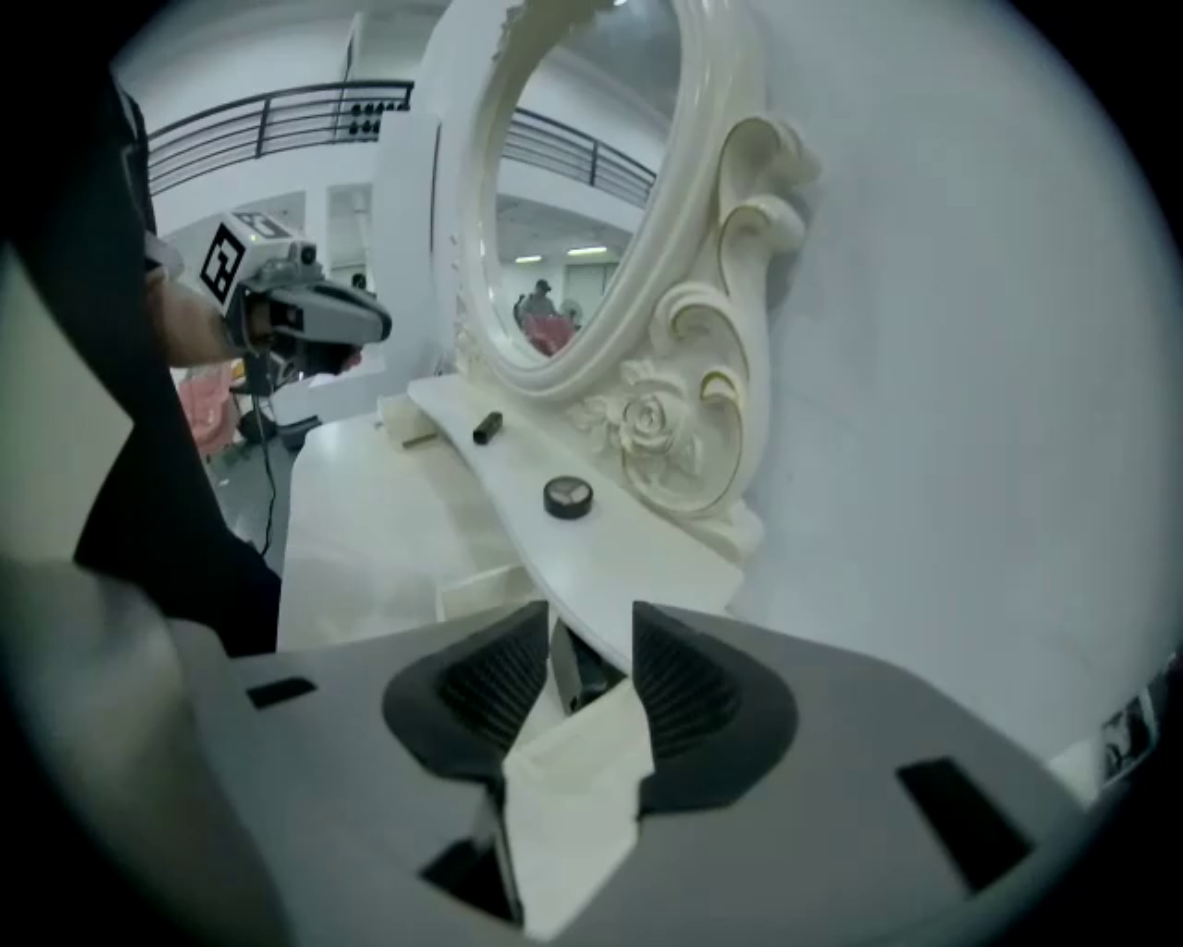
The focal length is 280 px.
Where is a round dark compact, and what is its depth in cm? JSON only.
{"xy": [568, 494], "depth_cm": 26.7}
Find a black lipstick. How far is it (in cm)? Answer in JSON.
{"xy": [483, 426], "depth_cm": 36.8}
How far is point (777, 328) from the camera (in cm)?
17.3
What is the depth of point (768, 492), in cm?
21.3
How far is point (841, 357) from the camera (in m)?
0.142
